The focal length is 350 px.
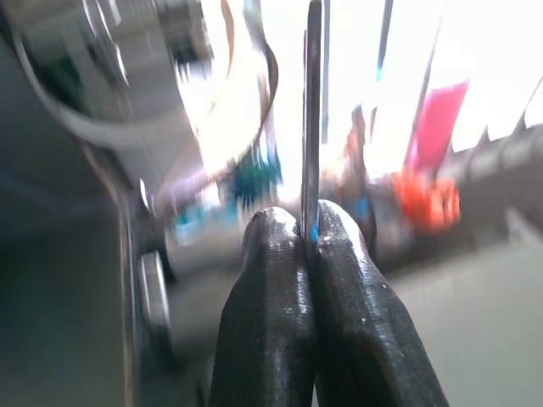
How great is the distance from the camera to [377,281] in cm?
6.4

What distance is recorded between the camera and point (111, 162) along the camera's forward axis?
46.8cm

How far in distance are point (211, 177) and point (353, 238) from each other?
12.23 inches

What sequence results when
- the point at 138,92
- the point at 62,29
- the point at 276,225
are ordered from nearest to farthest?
the point at 276,225
the point at 62,29
the point at 138,92

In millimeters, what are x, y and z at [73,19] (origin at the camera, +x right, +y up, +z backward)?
(-201, 180, -331)

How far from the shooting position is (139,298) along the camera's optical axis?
407 millimetres

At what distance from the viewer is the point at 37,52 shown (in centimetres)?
32.7

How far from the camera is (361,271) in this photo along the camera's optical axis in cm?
6.5

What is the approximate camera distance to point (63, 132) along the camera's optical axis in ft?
1.28

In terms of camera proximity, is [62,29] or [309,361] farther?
[62,29]

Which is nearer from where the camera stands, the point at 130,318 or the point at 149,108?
the point at 130,318

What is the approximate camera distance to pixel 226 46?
424 millimetres

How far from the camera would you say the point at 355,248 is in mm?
71

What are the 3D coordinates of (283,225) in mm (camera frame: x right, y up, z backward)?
(2, -6, -79)

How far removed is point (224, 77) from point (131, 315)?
0.32m

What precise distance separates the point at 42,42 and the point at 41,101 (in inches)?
2.40

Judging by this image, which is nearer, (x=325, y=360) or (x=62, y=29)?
(x=325, y=360)

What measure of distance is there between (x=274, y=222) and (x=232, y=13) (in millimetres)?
400

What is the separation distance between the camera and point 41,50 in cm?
32.9

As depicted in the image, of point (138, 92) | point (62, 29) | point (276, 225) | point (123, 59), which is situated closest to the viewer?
point (276, 225)

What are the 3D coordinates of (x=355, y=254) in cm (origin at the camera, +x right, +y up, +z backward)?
(1.6, -1.1, -6.9)

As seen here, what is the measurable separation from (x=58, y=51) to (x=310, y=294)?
39.7 centimetres

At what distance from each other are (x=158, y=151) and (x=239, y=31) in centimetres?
20.7
